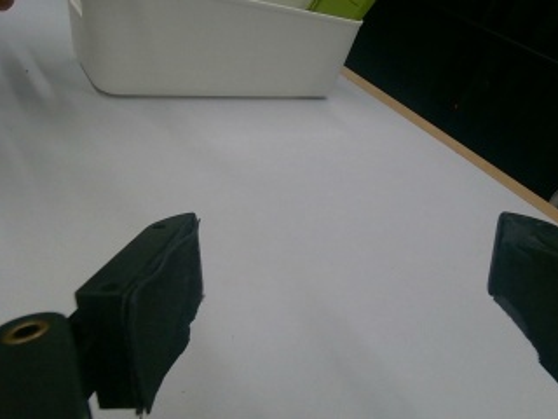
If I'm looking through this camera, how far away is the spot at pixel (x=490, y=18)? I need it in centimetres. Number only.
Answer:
149.0
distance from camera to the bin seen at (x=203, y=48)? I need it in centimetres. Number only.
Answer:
33.7
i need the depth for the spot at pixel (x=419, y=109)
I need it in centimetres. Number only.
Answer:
159.3
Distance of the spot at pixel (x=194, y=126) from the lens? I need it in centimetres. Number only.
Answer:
33.2
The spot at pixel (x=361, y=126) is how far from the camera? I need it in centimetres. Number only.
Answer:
43.4
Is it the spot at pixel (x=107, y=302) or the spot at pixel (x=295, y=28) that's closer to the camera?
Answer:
spot at pixel (x=107, y=302)
